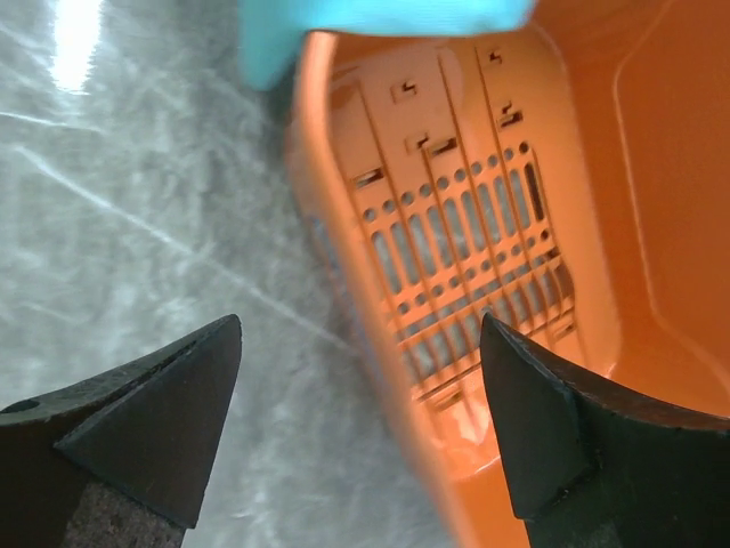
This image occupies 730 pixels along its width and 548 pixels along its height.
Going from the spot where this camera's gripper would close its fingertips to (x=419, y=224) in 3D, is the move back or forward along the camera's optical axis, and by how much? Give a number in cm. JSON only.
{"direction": "forward", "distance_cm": 19.2}

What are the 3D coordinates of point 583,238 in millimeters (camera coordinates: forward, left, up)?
(391, -183, 29)

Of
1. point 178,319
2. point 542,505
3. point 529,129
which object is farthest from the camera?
point 529,129

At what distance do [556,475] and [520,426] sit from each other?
0.80 inches

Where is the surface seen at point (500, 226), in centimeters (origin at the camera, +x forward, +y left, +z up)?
(36.5, -10.3, 3.7)

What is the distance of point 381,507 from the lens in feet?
1.289

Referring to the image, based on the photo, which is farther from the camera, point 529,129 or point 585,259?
point 585,259

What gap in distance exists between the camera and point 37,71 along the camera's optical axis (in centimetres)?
25.7

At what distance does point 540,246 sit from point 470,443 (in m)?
0.179

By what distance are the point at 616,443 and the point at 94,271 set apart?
12.13 inches

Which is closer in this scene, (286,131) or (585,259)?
(286,131)

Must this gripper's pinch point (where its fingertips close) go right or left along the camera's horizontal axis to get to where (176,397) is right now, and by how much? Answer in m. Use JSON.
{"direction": "left", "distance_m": 0.039}

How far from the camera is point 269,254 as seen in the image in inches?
12.68

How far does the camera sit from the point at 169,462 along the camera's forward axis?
0.098 meters

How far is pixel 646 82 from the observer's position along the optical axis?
0.308 meters

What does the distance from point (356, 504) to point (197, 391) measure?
320 mm

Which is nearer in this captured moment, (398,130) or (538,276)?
(398,130)

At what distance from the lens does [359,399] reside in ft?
1.205

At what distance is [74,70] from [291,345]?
22.3cm

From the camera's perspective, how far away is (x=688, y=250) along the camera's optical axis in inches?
13.16

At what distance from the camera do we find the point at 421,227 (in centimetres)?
34.2

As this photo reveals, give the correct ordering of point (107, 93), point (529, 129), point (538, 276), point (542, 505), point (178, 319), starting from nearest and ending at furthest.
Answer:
point (542, 505), point (107, 93), point (178, 319), point (529, 129), point (538, 276)

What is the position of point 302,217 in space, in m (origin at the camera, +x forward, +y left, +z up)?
(0.326, 0.051, 0.039)

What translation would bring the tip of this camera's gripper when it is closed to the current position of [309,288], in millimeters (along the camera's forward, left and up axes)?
(187, 43, 6)

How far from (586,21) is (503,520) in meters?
0.368

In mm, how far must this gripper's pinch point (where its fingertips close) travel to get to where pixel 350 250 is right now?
32

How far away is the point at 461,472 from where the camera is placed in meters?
0.382
